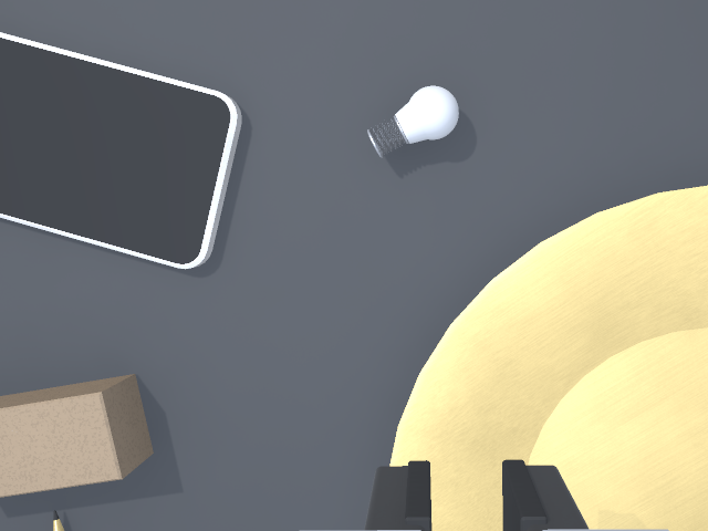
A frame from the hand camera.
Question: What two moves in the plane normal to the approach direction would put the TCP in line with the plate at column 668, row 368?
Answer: right by 3.2 inches, then up by 0.7 inches

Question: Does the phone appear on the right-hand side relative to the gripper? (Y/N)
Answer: N

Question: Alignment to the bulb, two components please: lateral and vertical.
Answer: left by 0.5 inches, then up by 4.3 inches

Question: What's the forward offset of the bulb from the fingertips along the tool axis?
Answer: 2.3 inches

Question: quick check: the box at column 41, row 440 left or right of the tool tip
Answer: left

